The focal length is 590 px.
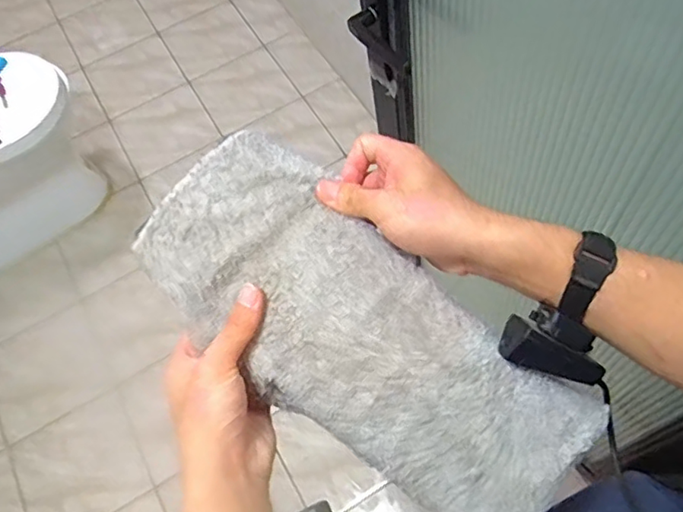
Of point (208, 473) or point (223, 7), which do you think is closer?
point (208, 473)

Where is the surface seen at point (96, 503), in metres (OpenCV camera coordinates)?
(-0.588, 0.599, 1.464)

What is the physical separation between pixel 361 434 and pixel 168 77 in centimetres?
203.7

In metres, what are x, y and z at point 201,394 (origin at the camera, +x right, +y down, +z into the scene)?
(-0.088, 0.089, 0.383)

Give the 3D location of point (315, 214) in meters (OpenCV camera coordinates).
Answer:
(-0.019, -0.031, 0.436)

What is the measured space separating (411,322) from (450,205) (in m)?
0.09

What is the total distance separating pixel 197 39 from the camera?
7.370 feet

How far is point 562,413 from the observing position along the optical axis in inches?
15.74

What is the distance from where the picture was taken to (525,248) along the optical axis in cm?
38.4

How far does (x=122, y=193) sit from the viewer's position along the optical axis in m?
1.96

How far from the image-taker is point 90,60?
7.365ft

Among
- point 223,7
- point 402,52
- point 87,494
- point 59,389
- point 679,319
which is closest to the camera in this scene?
point 679,319

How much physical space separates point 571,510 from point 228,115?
180.1 cm

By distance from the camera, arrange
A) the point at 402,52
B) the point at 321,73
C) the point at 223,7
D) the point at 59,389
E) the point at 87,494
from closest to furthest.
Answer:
the point at 402,52
the point at 87,494
the point at 59,389
the point at 321,73
the point at 223,7

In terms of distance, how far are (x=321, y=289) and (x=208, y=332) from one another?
8.3cm

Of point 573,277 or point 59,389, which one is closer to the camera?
point 573,277

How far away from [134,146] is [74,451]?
99.9 cm

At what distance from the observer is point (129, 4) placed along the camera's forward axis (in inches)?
93.19

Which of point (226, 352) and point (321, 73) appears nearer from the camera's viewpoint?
point (226, 352)

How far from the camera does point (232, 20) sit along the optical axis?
227.1 cm

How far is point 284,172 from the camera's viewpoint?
44.4 centimetres

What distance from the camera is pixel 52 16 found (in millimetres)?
2375

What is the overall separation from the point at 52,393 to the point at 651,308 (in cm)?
166.2
